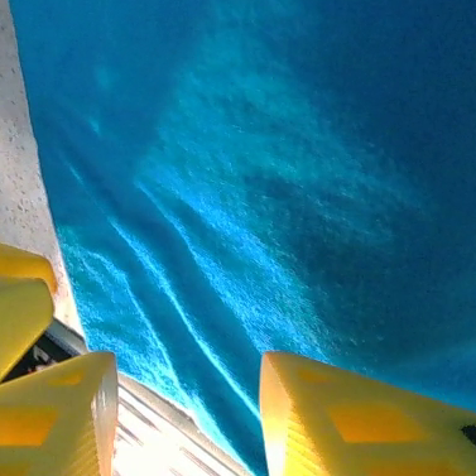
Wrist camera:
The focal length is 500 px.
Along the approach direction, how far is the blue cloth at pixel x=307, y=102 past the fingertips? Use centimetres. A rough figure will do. For the fingertips to be even with the blue cloth at pixel x=307, y=102, the arm must advance 6 cm.
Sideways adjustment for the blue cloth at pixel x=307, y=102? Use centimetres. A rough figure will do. For the fingers to line up with the blue cloth at pixel x=307, y=102, the hand should shift 3 cm right.
